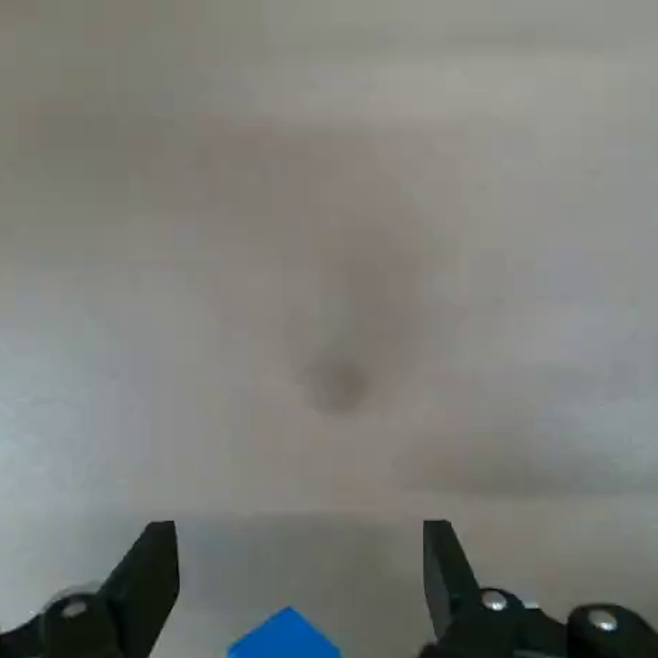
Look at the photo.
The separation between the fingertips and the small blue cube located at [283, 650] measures 34 mm.
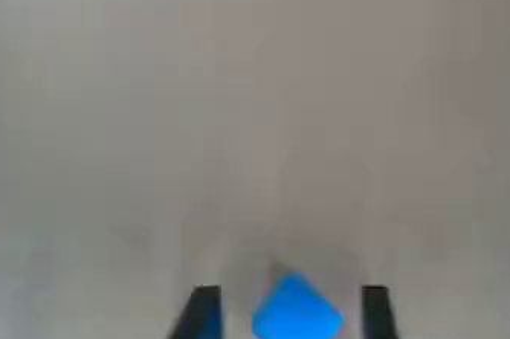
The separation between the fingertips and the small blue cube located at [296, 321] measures 37 mm.
